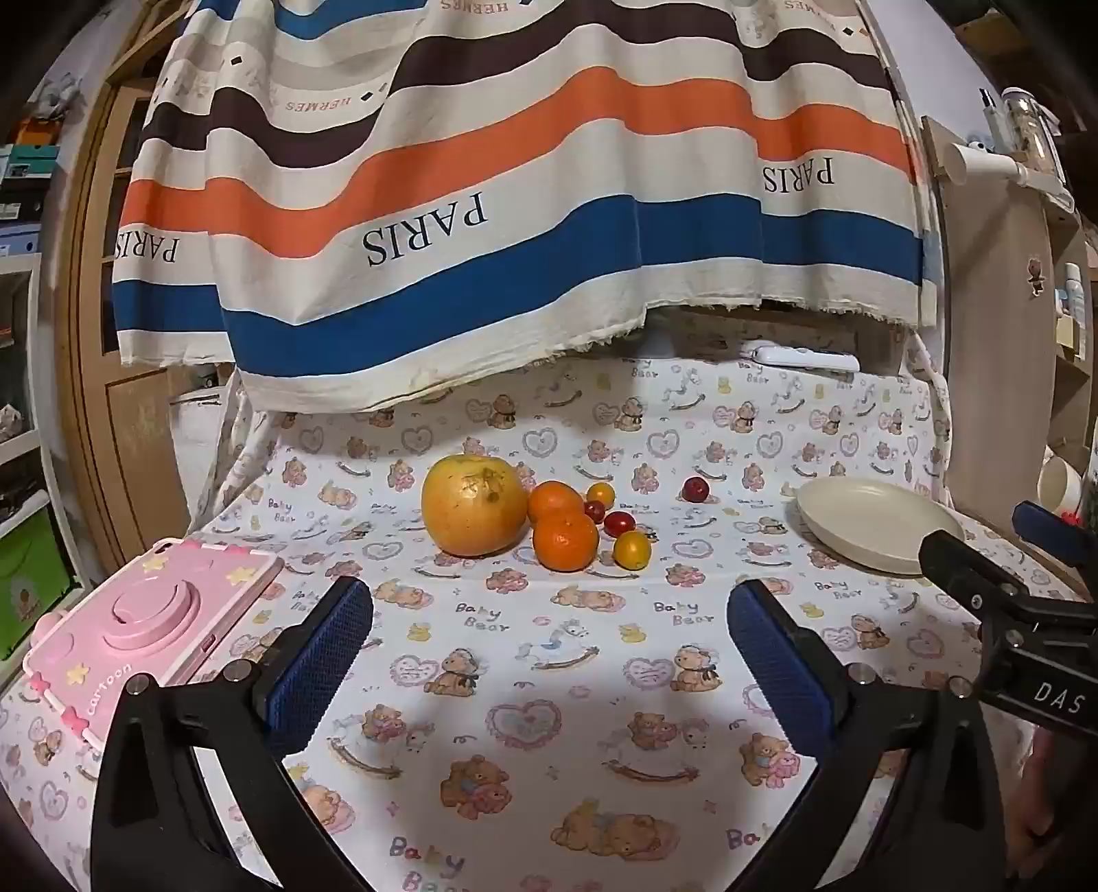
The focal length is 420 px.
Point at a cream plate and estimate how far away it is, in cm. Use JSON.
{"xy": [878, 525], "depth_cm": 32.3}
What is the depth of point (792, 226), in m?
0.392
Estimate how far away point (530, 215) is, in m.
0.325
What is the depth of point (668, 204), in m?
0.342
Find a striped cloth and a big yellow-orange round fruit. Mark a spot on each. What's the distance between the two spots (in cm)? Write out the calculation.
Striped cloth: at (379, 202), depth: about 30.9 cm
Big yellow-orange round fruit: at (474, 497), depth: about 30.4 cm
Gap in the image plane: about 27.7 cm
Depth gap = 30.9 - 30.4 = 0.5 cm
Straight-line distance = sqrt(gap in the image plane^2 + depth gap^2) = sqrt(27.7^2 + 0.5^2) = 27.7 cm
